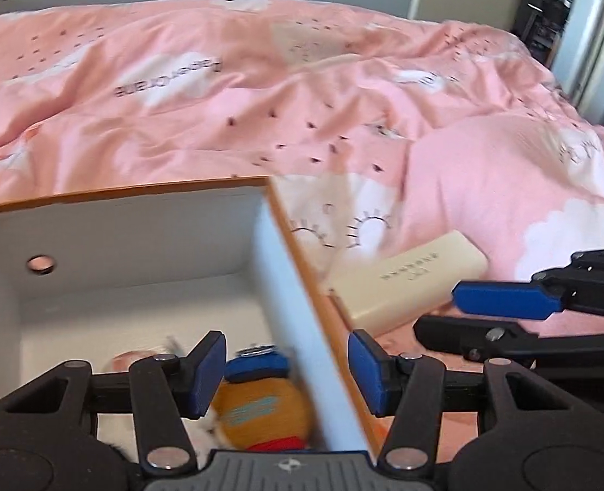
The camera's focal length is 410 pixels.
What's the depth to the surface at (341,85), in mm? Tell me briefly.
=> Roughly 685 mm.
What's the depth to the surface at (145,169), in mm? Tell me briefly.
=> Roughly 426 mm.
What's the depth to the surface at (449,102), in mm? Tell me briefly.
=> Roughly 705 mm.
